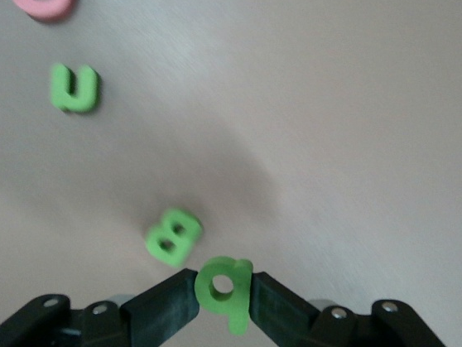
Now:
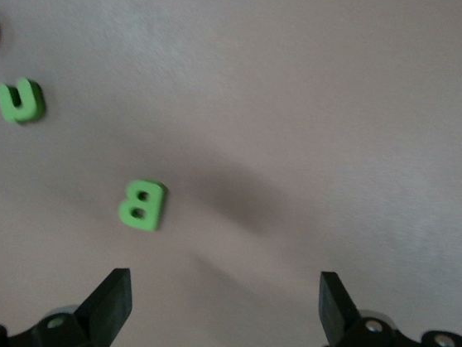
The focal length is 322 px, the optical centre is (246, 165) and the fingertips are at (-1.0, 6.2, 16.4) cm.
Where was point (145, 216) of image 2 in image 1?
[173, 250]
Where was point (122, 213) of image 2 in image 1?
[150, 241]
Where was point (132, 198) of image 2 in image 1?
[166, 228]
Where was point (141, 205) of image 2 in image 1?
[173, 238]
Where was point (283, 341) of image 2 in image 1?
out of view
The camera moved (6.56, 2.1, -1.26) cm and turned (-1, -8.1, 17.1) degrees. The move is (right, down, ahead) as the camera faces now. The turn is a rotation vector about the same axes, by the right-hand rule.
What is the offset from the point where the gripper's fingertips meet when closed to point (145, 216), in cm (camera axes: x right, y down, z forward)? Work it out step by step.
Match in image 1: (173, 250)
Lens distortion: small
With the camera's turn undone = (173, 250) rotated by (1, 8.1, -17.1) degrees = (246, 253)
Shift in x = 246 - 145 = 101 px
Pixels from centre = 246 - 246 = 0 px
Depth = (focal length * move right - pixels from centre * move ahead) / shift = (322 * 6.56 - 0 * (-1.26)) / 101 = (2112.32 - 0) / 101 = 2112.32 / 101 = 20.9 cm
Right of the camera = (x - centre x) * depth / focal length = (145 - 246) * 20.9 / 322 = -6.6 cm
Down from the camera = (y - centre y) * depth / focal length = (216 - 165) * 20.9 / 322 = 3.3 cm
Offset = (right, down, depth) - fingertips = (-6.6, 3.3, 20.9) - (-1.0, 6.2, 16.4) = (-5.6, -2.9, 4.5) cm
Between the fingers? no
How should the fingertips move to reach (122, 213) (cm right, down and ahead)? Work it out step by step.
Match in image 1: (150, 241)
Lens distortion: small
With the camera's turn undone = (150, 241) rotated by (1, 8.1, -17.1) degrees = (222, 251)
Shift in x = 222 - 122 = 100 px
Pixels from centre = 222 - 246 = -24 px
Depth = (focal length * move right - pixels from centre * move ahead) / shift = (322 * 6.56 - (-24) * (-1.26)) / 100 = (2112.32 - 30.24) / 100 = 2082.08 / 100 = 20.8 cm
Right of the camera = (x - centre x) * depth / focal length = (122 - 246) * 20.8 / 322 = -8.0 cm
Down from the camera = (y - centre y) * depth / focal length = (213 - 165) * 20.8 / 322 = 3.1 cm
Offset = (right, down, depth) - fingertips = (-8.0, 3.1, 20.8) - (-1.0, 6.2, 16.4) = (-7.0, -3.1, 4.4) cm
Between the fingers? no
